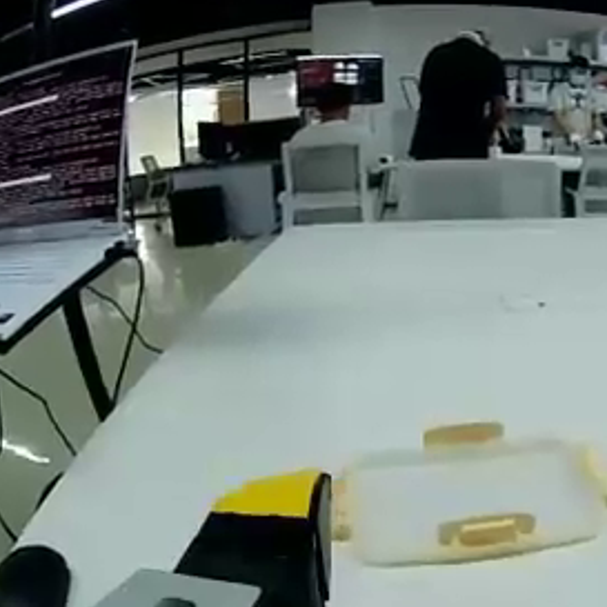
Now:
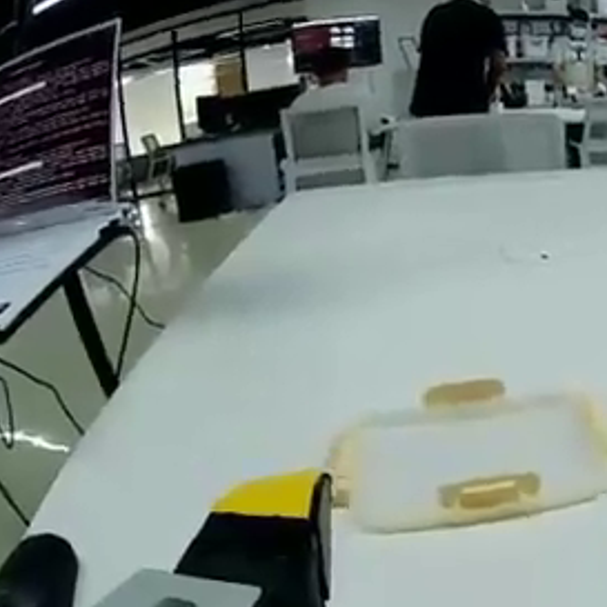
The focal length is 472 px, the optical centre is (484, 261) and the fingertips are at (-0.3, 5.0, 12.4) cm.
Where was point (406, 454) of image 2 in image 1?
[405, 493]
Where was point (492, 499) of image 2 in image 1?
[490, 537]
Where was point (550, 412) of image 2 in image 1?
[547, 455]
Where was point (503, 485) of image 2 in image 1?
[501, 524]
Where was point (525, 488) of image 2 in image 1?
[522, 527]
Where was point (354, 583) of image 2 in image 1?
out of view
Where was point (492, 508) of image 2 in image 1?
[490, 546]
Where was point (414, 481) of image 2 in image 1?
[413, 519]
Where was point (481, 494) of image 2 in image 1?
[480, 532]
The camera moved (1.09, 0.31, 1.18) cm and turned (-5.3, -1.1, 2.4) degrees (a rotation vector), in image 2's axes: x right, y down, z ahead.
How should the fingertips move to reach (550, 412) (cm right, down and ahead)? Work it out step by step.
Same point in image 1: (547, 455)
Lens distortion: too large to triangulate
Estimated depth ~ 35.2 cm
Right of the camera ~ 5.2 cm
Down from the camera ~ 11.8 cm
From the fingertips = (right, down, depth) - fingertips = (5.2, 11.8, 35.2) - (-0.3, 5.0, 12.4) = (5.5, 6.8, 22.8) cm
Would the fingertips close on that exact spot? no
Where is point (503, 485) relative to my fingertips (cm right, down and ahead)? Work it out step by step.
Same point in image 1: (501, 524)
Lens distortion: too large to triangulate
Estimated depth ~ 25.2 cm
Right of the camera ~ 1.1 cm
Down from the camera ~ 13.0 cm
From the fingertips = (right, down, depth) - fingertips = (1.1, 13.0, 25.2) - (-0.3, 5.0, 12.4) = (1.4, 8.0, 12.8) cm
Would the fingertips close on that exact spot? no
